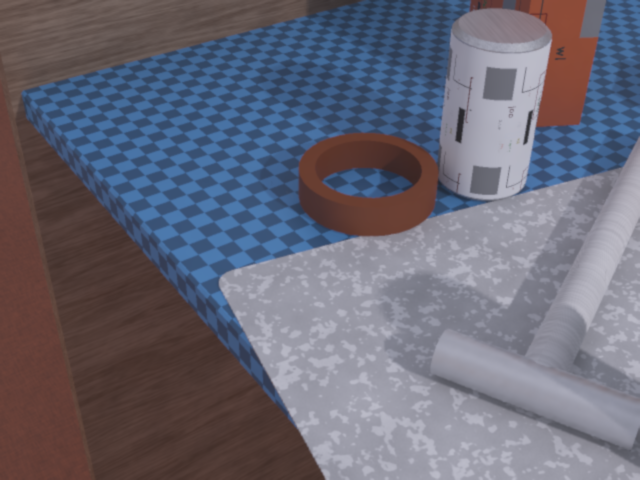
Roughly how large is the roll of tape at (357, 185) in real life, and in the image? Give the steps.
Actual size ≈ 9.5 cm
Endpoints: (299, 185), (436, 185)
Size in pixels = 436 - 299 = 137 px
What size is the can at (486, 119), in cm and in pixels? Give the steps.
Actual size ≈ 13.2 cm
Endpoints: (474, 199), (505, 9)
Size in pixels = √((505 - 474)² + (199 - 9)²) = 193 px
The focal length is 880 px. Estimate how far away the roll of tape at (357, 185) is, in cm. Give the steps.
Depth = focal length · actual size / size in pixels = 880 · 9.5 / 137 = 61.0 cm
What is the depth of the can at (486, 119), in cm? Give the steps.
Depth = focal length · actual size / size in pixels = 880 · 13.2 / 193 = 60.2 cm
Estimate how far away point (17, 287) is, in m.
1.83
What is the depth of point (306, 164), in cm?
62.7
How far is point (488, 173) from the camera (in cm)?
61.6
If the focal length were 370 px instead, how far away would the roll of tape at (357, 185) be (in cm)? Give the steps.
Depth = focal length · actual size / size in pixels = 370 · 9.5 / 137 = 25.7 cm
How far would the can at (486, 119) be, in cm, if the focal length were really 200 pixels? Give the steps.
Depth = focal length · actual size / size in pixels = 200 · 13.2 / 193 = 13.7 cm
